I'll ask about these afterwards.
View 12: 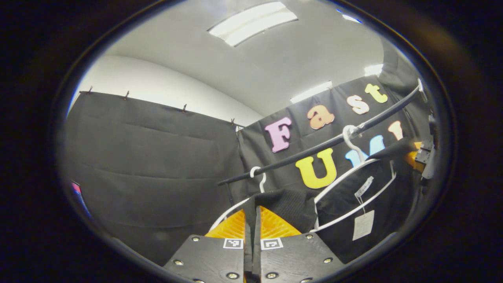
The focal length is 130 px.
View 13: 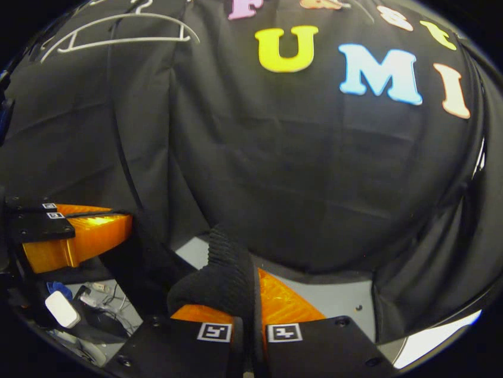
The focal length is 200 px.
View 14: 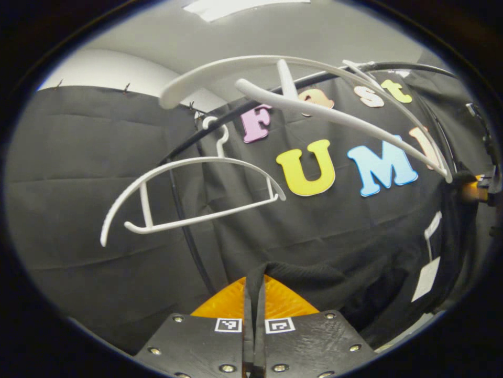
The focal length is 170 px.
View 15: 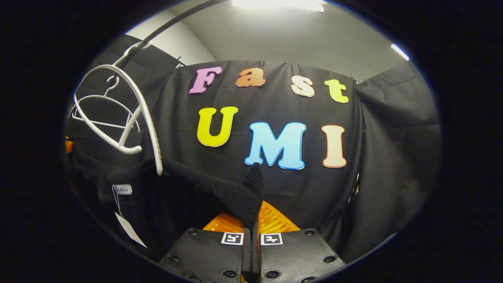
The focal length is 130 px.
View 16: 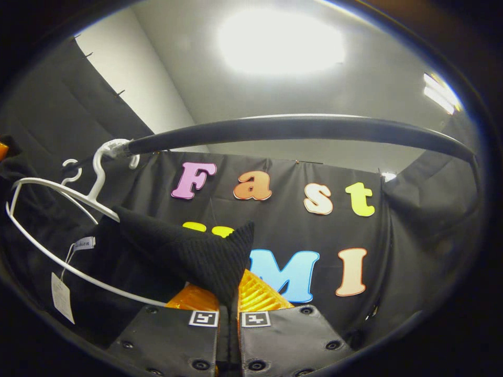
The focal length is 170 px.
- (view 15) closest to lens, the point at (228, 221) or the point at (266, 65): the point at (228, 221)
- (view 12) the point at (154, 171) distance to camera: 593 millimetres
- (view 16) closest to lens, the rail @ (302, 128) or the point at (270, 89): the rail @ (302, 128)
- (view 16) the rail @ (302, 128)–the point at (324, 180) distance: 1012 millimetres
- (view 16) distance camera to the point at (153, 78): 1145 millimetres
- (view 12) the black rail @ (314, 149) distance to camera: 271 millimetres
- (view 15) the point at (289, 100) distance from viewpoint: 757 millimetres
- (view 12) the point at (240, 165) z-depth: 1191 millimetres
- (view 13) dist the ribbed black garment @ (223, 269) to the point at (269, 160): 743 millimetres
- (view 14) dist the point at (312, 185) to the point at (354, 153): 306 millimetres
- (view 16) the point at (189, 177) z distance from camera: 1017 millimetres
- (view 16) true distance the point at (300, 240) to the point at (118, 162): 1215 millimetres
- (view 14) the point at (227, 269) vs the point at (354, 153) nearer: the point at (354, 153)
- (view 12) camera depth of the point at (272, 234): 72 millimetres
